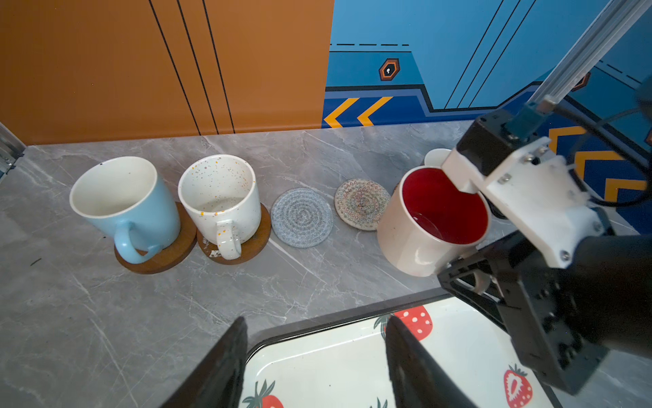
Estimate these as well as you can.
Input: What direction, left or right, puts the gripper in line with the cream woven coaster at x=362, y=203?
Options: left | right
Output: right
Input: How far ahead, along the approach direction, is the speckled mug at x=222, y=201 from the gripper fingers?
Options: 26.2 centimetres | 52.0 centimetres | 13.2 centimetres
Output: 26.2 centimetres
Input: If I'm looking through this camera, how far away is the cream woven coaster at x=362, y=203?
Options: 184.7 centimetres | 19.0 centimetres | 40.5 centimetres | 86.5 centimetres
Output: 40.5 centimetres
Input: How far should the end effector advance along its axis to be level with the grey woven coaster at x=301, y=217?
Options: 26.6 centimetres | 57.6 centimetres
Output: 26.6 centimetres
Input: Relative to the hand, does the grey woven coaster at x=301, y=217 fall on the left or right?
Options: left | right
Output: left
Input: Operator check: the speckled mug at x=222, y=201 left or right of TCP?
Options: right | left
Output: left
